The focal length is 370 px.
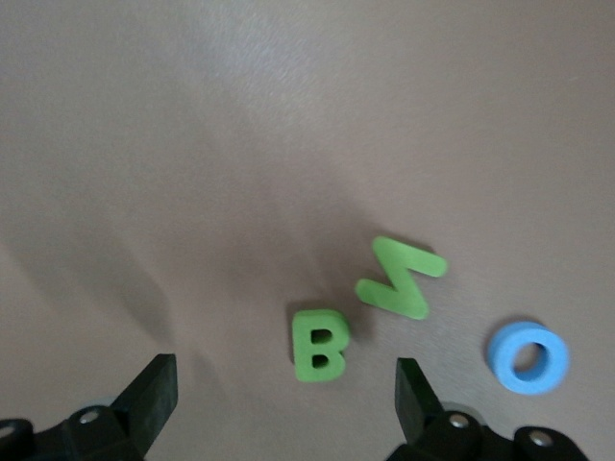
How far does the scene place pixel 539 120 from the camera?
15.6 cm

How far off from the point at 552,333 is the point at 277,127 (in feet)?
0.50

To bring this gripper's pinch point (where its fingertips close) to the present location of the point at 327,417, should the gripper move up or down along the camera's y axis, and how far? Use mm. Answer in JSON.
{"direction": "down", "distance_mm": 25}

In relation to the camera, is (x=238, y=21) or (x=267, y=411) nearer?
(x=238, y=21)

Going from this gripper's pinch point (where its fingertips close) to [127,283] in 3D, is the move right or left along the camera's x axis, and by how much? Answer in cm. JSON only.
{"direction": "left", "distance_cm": 7.1}

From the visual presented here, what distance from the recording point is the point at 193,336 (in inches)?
6.66

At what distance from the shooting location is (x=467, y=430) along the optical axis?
0.10 m

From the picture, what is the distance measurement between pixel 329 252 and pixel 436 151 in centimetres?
6.3

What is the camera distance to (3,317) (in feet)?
0.54

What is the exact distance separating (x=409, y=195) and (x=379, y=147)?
2.4 centimetres

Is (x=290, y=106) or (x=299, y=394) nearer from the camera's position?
(x=290, y=106)

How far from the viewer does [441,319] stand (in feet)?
0.56

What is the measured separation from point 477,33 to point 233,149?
0.11 m

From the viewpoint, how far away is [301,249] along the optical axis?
0.536 feet

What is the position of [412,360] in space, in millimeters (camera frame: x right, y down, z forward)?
(39, 49, 143)

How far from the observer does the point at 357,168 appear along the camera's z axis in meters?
0.16

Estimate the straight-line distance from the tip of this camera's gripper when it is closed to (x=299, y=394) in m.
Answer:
0.02

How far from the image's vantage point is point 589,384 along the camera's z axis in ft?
0.58

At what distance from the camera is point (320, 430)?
0.586 feet

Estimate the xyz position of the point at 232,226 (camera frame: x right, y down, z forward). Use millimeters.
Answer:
(-34, -4, 161)

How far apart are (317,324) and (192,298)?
5.7cm

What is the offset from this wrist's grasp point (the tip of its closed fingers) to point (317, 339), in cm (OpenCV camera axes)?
(1.3, -1.5, 0.2)

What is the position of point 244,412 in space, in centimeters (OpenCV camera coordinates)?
(-3.1, 8.5, 17.6)
